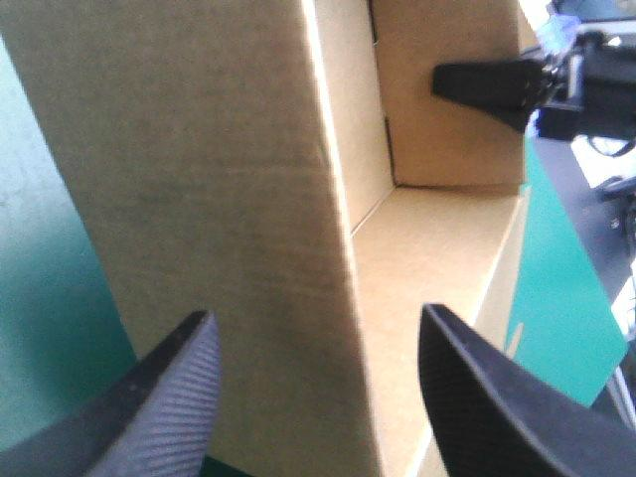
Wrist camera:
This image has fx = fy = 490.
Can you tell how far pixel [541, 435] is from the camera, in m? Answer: 0.067
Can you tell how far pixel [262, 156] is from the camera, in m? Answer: 0.112
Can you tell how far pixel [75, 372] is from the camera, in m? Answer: 0.301
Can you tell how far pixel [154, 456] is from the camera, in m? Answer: 0.076
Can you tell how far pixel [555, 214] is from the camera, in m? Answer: 0.790
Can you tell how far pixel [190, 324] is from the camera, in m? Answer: 0.105
